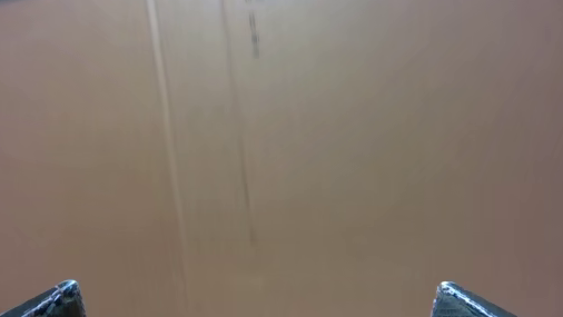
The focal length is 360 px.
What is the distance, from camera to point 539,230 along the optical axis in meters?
0.574

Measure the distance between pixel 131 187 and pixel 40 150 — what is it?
23.1 centimetres

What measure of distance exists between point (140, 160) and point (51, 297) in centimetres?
64.6

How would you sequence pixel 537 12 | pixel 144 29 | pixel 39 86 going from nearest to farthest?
pixel 537 12
pixel 144 29
pixel 39 86

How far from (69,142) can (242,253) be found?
1.384 ft

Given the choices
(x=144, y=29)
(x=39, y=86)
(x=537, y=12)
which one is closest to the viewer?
(x=537, y=12)

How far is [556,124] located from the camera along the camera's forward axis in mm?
566

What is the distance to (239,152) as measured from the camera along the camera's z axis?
25.51 inches

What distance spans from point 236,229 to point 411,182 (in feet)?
1.020

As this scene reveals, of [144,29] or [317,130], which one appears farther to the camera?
[144,29]

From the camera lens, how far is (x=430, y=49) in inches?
23.29

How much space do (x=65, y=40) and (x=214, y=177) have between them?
421mm

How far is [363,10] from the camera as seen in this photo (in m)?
0.606

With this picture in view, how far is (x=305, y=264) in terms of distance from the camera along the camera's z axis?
0.634 meters

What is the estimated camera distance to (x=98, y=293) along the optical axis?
71.1cm

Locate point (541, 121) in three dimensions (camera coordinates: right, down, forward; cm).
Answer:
(38.9, -5.5, 56.9)

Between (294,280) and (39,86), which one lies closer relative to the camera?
(294,280)

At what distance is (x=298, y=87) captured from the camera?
62.7cm

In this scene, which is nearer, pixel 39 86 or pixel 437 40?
pixel 437 40

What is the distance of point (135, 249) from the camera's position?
69.1 centimetres

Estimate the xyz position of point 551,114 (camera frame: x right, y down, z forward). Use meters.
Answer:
(0.402, -0.066, 0.566)

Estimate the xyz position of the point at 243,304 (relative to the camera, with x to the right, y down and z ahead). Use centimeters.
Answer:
(-7.2, 26.9, 65.5)

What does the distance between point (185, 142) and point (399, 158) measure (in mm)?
379
